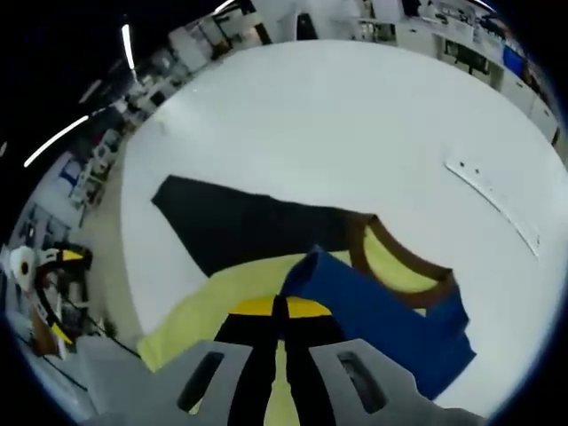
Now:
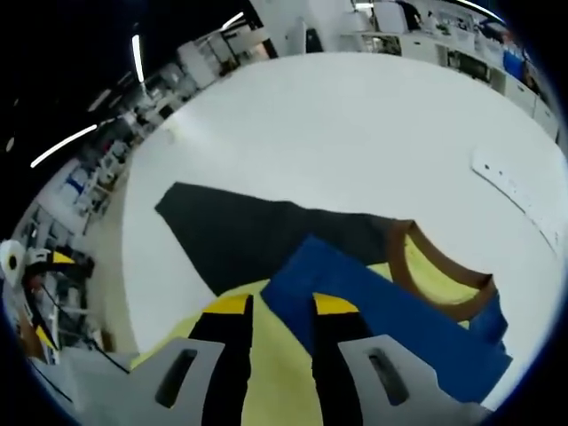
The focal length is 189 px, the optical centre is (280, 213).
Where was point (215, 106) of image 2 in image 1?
[205, 96]
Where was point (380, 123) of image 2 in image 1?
[358, 119]
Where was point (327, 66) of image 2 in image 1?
[318, 54]
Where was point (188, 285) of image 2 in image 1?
[185, 269]
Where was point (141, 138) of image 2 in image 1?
[133, 125]
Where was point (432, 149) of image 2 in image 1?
[407, 146]
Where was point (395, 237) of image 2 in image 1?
[355, 228]
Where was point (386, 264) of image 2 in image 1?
[347, 252]
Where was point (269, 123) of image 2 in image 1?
[255, 117]
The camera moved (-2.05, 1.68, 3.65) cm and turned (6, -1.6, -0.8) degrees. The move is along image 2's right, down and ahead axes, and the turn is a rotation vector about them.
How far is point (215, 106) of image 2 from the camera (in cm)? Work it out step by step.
In image 1: (205, 96)
Lens distortion: too large to triangulate
Depth ≈ 67.9 cm
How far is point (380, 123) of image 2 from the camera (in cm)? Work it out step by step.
In image 1: (358, 119)
Lens distortion: too large to triangulate
Depth ≈ 26.7 cm
